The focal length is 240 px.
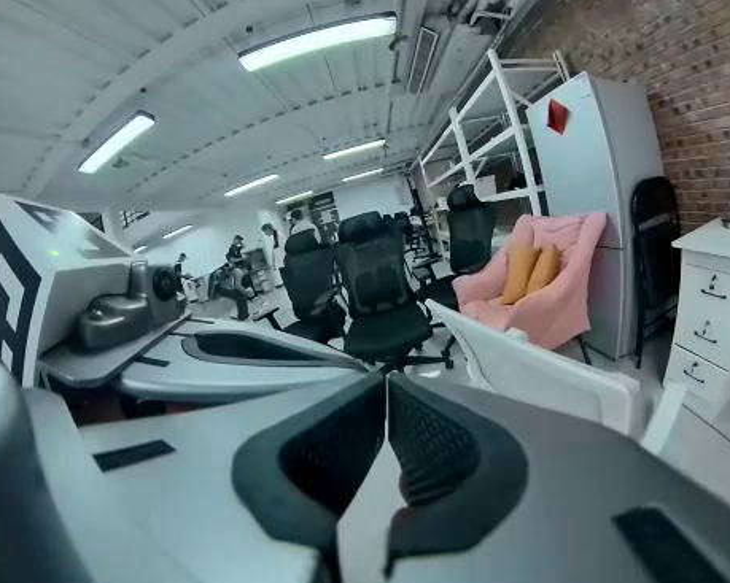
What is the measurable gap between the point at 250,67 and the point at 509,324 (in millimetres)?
2397

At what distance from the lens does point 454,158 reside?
338.0 cm

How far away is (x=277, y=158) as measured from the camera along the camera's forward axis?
424.8 centimetres

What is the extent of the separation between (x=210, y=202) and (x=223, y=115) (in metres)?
2.716

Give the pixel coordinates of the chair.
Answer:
(551,370)

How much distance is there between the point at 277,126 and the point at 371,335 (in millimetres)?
3450

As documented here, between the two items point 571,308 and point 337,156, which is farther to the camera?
point 337,156

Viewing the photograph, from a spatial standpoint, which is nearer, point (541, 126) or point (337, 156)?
point (541, 126)

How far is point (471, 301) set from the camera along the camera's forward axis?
4.383 ft

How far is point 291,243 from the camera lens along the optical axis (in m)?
1.828

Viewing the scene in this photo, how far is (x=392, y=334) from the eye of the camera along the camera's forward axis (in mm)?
1350

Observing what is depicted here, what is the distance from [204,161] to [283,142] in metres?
1.402

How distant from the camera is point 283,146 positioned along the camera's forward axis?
382.6 cm

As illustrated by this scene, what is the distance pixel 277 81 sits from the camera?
79.94 inches

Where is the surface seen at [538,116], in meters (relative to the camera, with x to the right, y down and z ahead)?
(0.964, -0.961, 0.924)

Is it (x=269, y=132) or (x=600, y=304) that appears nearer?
(x=600, y=304)

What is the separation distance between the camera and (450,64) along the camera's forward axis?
1.810 m

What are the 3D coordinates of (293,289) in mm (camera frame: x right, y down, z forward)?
(-568, -7, 1900)
